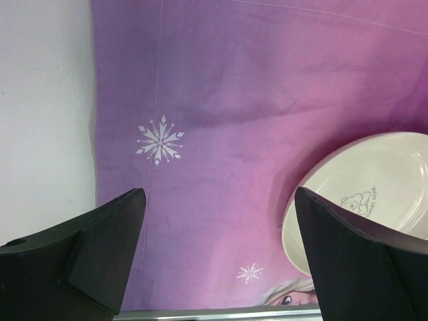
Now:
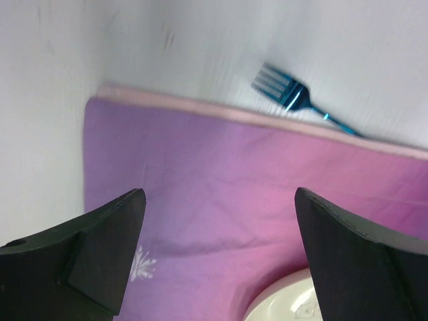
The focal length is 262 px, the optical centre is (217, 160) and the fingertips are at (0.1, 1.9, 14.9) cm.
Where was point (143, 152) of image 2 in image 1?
out of view
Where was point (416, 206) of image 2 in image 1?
out of view
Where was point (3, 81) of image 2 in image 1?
out of view
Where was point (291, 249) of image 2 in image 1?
[335, 118]
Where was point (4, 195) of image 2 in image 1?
out of view
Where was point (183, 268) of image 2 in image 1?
[214, 144]
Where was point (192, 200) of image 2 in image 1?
[220, 47]
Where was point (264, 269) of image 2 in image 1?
[305, 148]
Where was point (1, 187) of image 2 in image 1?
out of view
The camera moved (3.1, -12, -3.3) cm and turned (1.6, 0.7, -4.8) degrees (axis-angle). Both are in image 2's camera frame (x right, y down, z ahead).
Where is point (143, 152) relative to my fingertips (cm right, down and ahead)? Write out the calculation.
In image 1: out of view, so can't triangulate
Depth by eye ≈ 21.5 cm
Right of the camera = (x - centre x) * depth / focal length = (143 - 217) * 21.5 / 262 = -6.1 cm
Down from the camera = (y - centre y) * depth / focal length = (152 - 160) * 21.5 / 262 = -0.7 cm
From the fingertips = (right, down, depth) - fingertips = (-6.1, -0.7, 21.5) - (0.1, 1.9, 14.9) = (-6.2, -2.6, 6.6) cm
Is that point where the fingertips would close? no
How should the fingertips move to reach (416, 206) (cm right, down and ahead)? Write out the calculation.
In image 1: out of view, so can't triangulate
Depth by eye ≈ 27.5 cm
Right of the camera ≈ 21.3 cm
Down from the camera ≈ 4.9 cm
From the fingertips = (right, down, depth) - fingertips = (21.3, 4.9, 27.5) - (0.1, 1.9, 14.9) = (21.2, 3.0, 12.6) cm
Is that point where the fingertips would close? no
